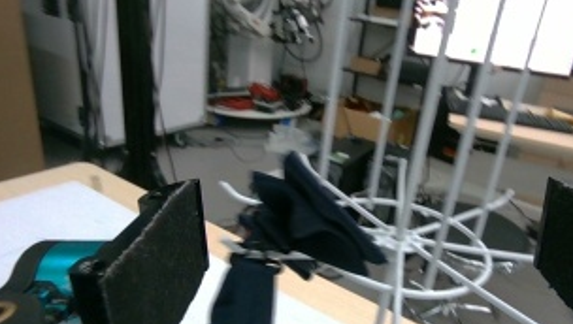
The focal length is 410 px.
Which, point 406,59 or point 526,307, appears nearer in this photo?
point 526,307

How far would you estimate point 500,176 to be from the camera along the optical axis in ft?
5.608

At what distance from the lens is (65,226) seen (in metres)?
0.563

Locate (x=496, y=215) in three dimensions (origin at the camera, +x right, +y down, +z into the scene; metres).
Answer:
(0.638, 0.163, 1.177)

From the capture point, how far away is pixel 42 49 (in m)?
2.206

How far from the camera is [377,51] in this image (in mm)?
3289

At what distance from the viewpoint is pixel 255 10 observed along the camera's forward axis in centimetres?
292.8

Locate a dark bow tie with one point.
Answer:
(300, 217)

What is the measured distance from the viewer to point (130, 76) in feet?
4.638

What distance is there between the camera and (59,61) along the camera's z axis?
216.7cm

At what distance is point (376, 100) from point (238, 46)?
1.104 metres

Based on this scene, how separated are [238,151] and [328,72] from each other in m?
1.326

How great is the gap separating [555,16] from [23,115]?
84.94 inches

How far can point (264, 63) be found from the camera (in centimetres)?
319.8

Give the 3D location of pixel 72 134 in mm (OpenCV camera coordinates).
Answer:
(-1109, -139, 2270)

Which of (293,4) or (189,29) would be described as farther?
(293,4)

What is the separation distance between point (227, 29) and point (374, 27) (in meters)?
1.157

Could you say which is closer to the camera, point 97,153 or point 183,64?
point 97,153
